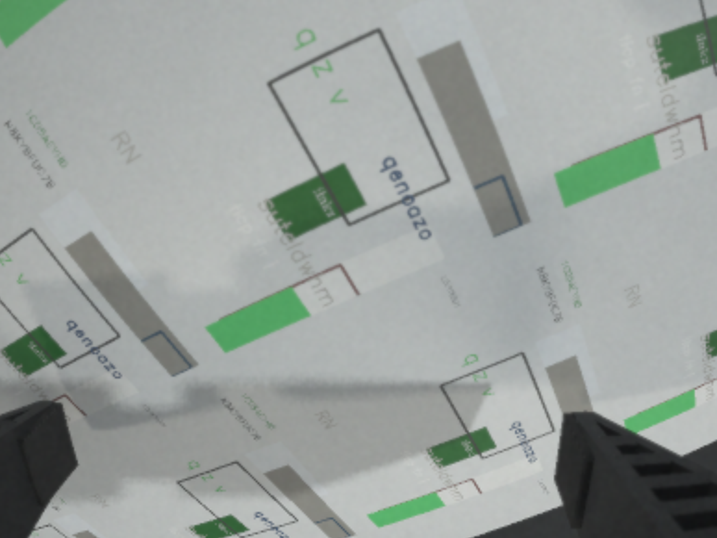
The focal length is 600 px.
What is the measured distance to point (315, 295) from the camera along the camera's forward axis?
0.103 metres

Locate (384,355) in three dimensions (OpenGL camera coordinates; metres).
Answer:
(0.005, -0.016, -0.111)

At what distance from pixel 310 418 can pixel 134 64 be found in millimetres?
75

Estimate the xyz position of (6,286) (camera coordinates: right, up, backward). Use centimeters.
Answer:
(-6.7, -0.2, -10.0)

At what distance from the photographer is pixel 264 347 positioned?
0.358ft

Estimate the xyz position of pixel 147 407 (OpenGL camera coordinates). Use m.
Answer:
(-0.044, -0.028, -0.116)

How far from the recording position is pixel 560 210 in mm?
96

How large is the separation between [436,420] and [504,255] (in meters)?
0.041

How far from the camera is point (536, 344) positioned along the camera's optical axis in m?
0.111

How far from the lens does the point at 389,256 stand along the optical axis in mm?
100

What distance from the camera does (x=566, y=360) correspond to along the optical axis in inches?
4.48

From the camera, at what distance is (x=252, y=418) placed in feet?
0.390

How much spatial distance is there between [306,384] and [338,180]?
1.69 inches

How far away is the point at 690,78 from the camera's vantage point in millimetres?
83

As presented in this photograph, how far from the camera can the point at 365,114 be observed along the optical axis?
0.087m
